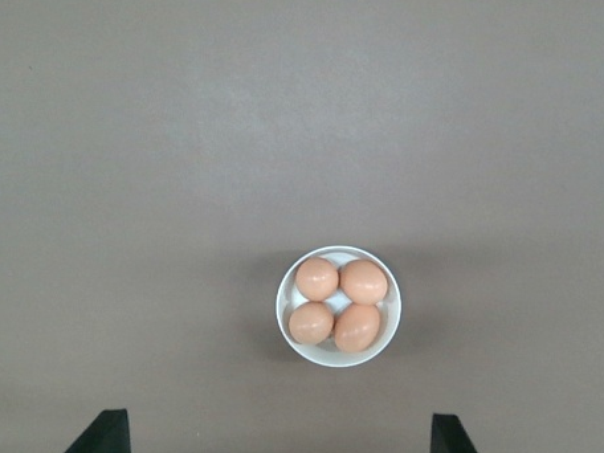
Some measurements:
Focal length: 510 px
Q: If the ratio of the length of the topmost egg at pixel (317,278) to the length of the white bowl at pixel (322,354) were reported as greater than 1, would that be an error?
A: yes
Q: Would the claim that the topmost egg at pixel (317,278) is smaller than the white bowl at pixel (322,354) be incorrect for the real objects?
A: no
